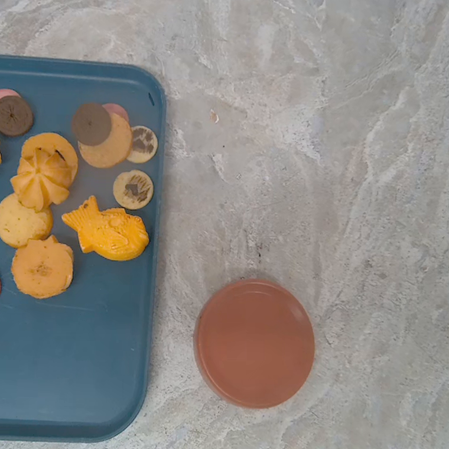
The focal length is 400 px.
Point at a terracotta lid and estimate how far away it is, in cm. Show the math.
Position in the image: (253, 328)
Endpoints: (195, 343), (314, 343)
Apparent size = 314 - 195 = 119 px
Actual size ~ 8.3 cm
Depth = focal length * actual size / apparent size = 400 * 8.3 / 119 = 27.9 cm
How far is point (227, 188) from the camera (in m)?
0.32
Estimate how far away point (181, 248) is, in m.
0.31
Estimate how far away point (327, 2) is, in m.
0.37
